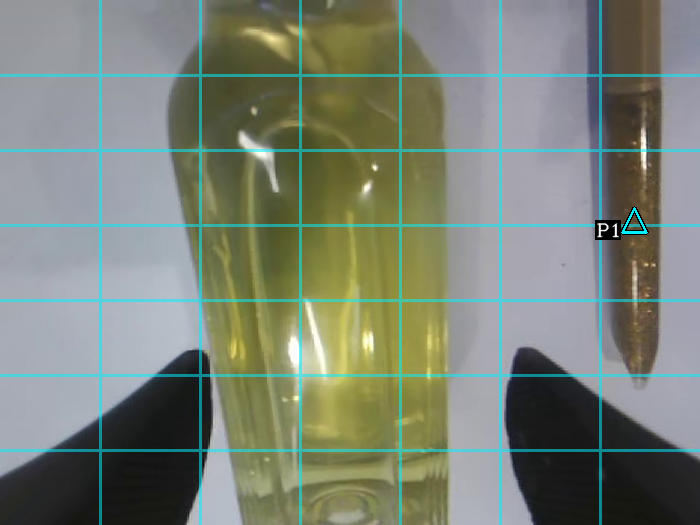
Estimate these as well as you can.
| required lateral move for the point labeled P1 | right |
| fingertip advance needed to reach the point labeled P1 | 5.5cm |
